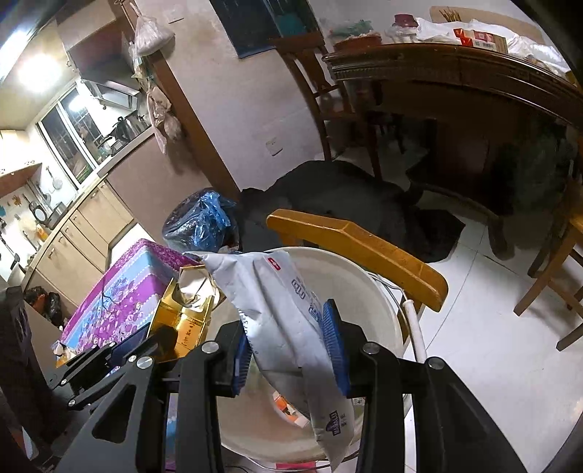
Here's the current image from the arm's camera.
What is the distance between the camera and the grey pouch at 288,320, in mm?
Estimated at 100 mm.
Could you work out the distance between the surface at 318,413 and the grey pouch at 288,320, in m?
Straight line: 0.053 m.
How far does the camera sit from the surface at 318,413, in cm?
The surface at 318,413 sits about 9.0 cm away.
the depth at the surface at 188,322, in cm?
Looks like 16.4 cm.
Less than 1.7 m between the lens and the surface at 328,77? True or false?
True.
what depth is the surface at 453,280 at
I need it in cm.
About 66.2 cm from the camera.
